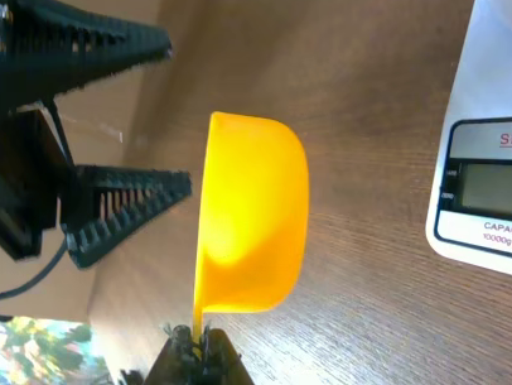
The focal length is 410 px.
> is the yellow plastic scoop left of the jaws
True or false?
false
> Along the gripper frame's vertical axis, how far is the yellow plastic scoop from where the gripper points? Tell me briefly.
Moving 2.5 cm up aligns it.
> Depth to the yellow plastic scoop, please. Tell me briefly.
It's about 10.5 cm away.
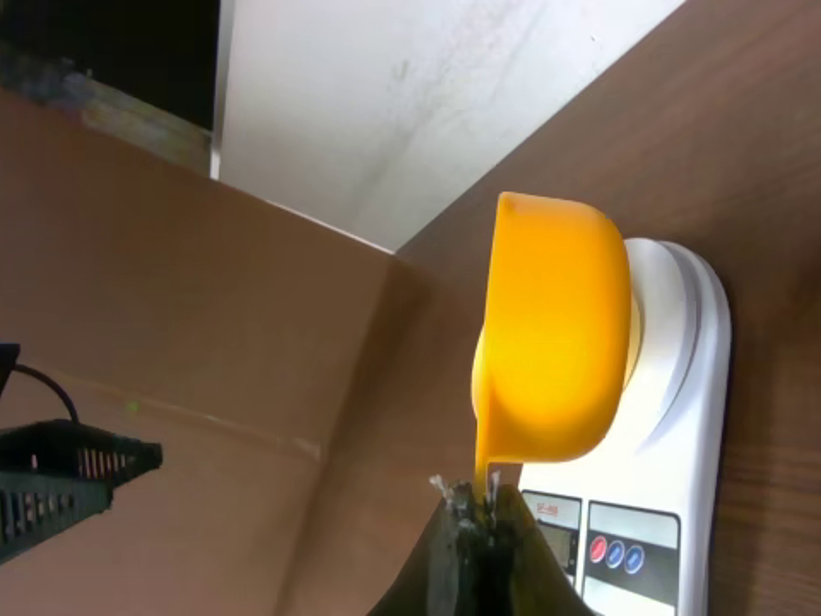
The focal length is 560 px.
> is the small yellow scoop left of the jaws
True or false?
false
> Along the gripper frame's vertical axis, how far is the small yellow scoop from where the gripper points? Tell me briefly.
Moving 2.0 cm up aligns it.
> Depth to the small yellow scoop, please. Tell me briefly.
It's about 10.3 cm away.
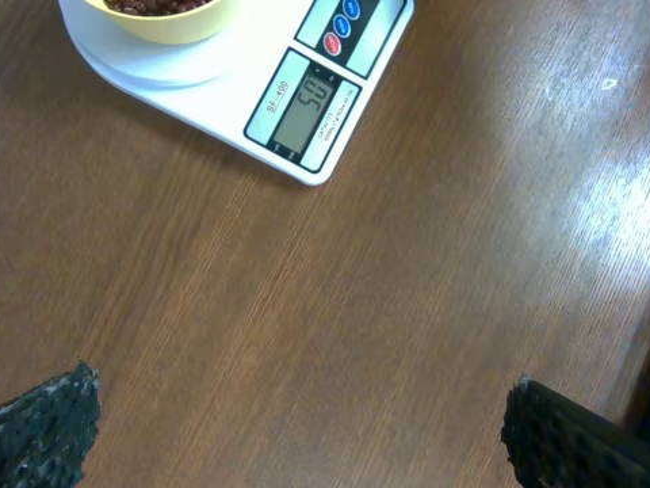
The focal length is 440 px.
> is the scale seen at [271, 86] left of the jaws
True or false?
true
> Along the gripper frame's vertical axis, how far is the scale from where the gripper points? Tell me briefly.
Moving 3.9 cm up aligns it.
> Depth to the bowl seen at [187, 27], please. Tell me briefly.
It's about 23.9 cm away.
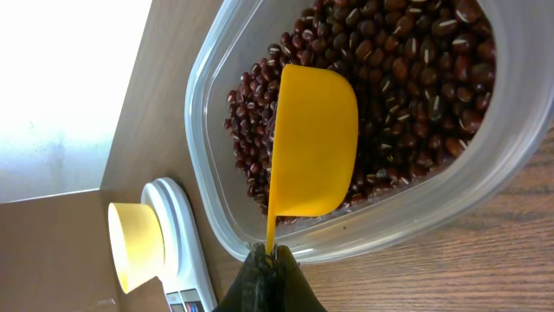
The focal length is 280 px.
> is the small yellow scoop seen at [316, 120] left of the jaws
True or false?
false
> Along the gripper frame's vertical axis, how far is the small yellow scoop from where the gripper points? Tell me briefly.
Moving 3.8 cm up aligns it.
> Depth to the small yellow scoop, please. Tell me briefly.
It's about 11.0 cm away.
